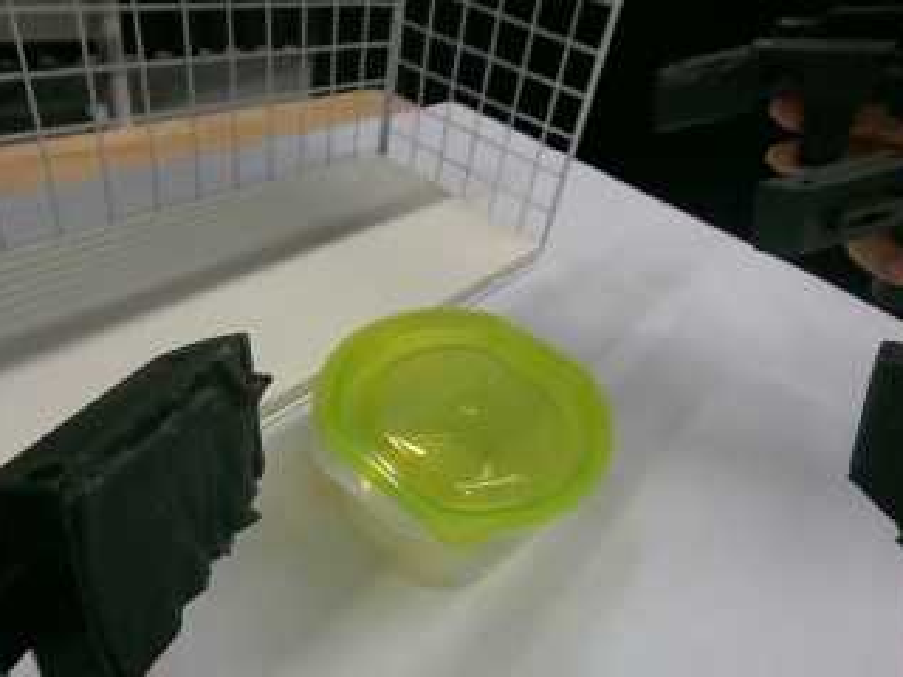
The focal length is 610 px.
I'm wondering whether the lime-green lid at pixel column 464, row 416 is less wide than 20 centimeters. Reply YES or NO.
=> YES.
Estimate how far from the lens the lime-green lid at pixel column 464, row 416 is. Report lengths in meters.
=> 0.220
